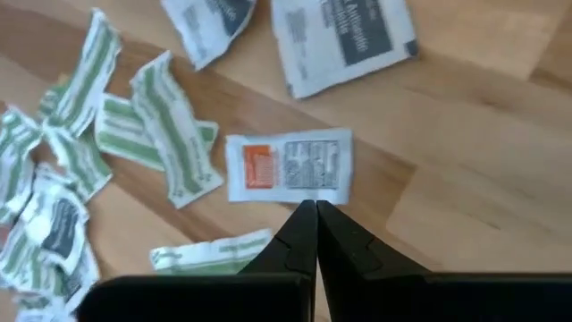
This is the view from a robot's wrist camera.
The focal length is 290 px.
Which direction, left or right in the image, do you nudge the pale green-striped sachet located at column 123, row 139 to move it nearer the small white sachet located at column 290, row 166? Right
After mirroring the image horizontally, which of the two has the larger x coordinate, the pale green-striped sachet located at column 123, row 139 or the small white sachet located at column 290, row 166? The pale green-striped sachet
